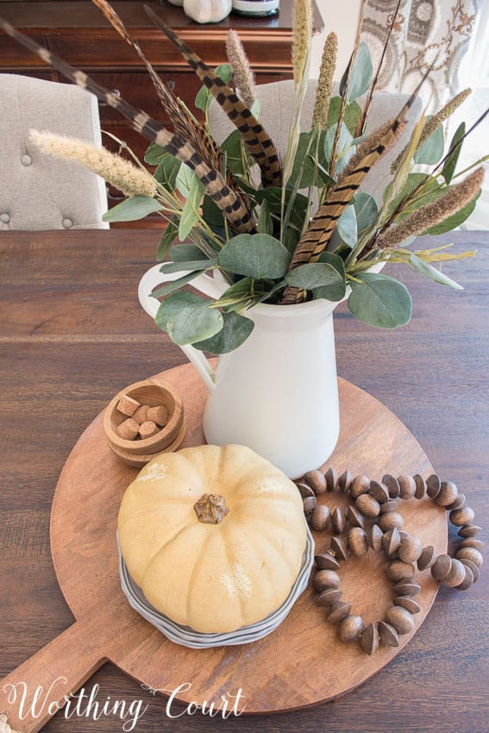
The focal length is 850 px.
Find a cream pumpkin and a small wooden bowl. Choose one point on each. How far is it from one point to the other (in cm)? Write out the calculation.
Cream pumpkin: pixel (213, 536), depth ≈ 77.0 cm
Small wooden bowl: pixel (153, 400), depth ≈ 95.3 cm
Gap across the image ≈ 13.8 cm
Depth gap = 95.3 − 77.0 = 18.3 cm
Total distance = √(gap across the image² + depth gap²) = √(13.8² + 18.3²) = 22.9 cm
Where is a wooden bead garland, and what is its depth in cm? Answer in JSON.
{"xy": [387, 541], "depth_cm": 85.1}
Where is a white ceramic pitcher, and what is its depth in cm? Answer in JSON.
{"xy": [269, 380], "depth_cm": 83.2}
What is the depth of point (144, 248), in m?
1.26
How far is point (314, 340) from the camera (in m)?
0.81
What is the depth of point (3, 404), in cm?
103.3
